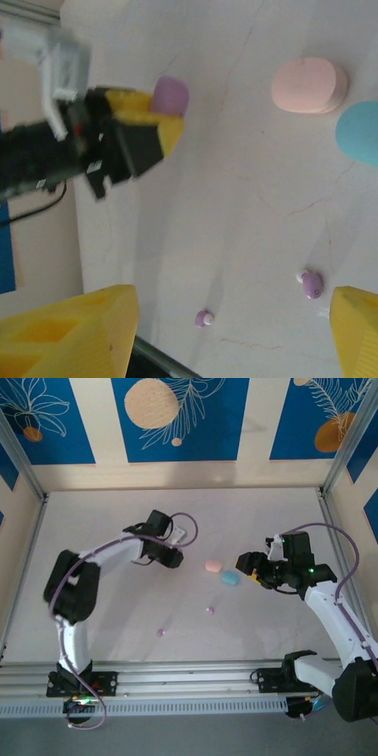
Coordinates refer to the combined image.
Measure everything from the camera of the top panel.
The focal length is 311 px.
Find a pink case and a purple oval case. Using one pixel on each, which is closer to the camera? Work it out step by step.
Pink case: pixel (309, 86), depth ≈ 23.2 cm
Purple oval case: pixel (170, 96), depth ≈ 28.9 cm
Compare the depths: 23.2 < 28.9
Closer: pink case
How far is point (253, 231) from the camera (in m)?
0.317
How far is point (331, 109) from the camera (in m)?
0.239
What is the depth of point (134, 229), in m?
0.516
